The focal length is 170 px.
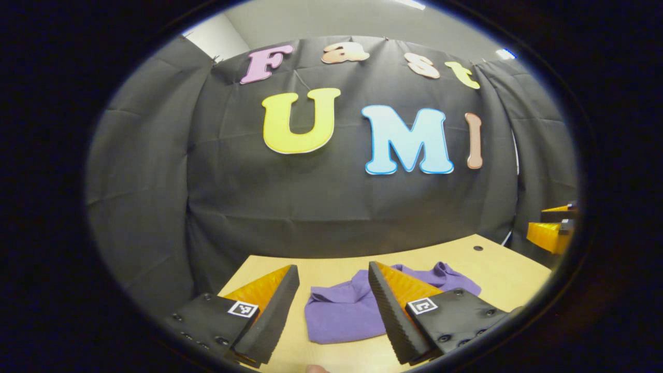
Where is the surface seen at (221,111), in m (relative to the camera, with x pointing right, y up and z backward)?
(-0.651, 0.530, -0.725)

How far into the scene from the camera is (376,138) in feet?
2.093

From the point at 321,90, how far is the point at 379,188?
597mm

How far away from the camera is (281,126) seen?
2.274ft

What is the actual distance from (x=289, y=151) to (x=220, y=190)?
435 mm

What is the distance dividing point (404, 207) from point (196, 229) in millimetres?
1148

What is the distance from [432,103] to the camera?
0.610 m

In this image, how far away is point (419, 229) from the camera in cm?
65.7

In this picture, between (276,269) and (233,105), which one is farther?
(233,105)

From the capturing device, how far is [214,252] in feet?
2.435

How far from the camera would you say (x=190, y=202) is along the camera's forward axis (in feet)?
2.367

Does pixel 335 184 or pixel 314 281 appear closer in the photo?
pixel 314 281

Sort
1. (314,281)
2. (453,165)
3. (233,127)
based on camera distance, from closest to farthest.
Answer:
(314,281) → (453,165) → (233,127)

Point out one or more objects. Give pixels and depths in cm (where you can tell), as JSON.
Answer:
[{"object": "light wooden table", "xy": [497, 274]}, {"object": "purple garment", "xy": [345, 311], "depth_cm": 32.0}]

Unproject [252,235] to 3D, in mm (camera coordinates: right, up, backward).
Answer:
(-381, -251, -712)

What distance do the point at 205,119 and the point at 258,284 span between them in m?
1.130

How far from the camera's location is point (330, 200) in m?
0.672

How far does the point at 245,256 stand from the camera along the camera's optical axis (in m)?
0.728
